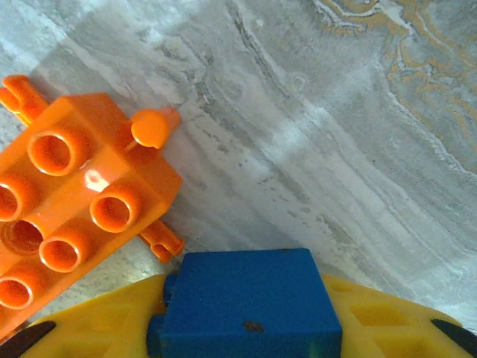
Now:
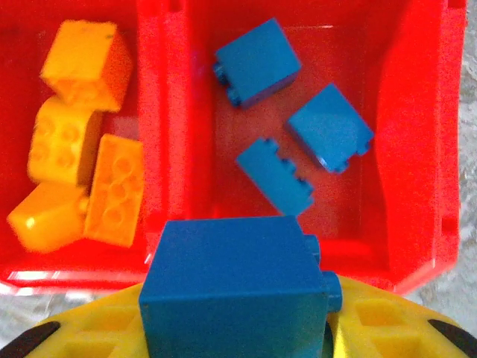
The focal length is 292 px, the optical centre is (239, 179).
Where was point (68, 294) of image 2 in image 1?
out of view
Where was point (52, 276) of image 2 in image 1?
out of view
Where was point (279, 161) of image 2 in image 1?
out of view
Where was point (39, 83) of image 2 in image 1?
out of view
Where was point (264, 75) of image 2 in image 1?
out of view
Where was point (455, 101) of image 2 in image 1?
out of view
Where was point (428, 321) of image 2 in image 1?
on the gripper
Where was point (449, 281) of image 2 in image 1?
out of view
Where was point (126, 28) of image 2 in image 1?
out of view
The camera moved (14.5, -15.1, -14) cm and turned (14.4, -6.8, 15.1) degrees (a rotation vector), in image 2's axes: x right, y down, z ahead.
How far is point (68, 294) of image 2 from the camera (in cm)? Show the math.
In image 1: out of view, so can't triangulate
Depth by eye ≈ 21.3 cm
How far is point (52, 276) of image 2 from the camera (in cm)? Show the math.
In image 1: out of view, so can't triangulate
Depth by eye ≈ 16.7 cm
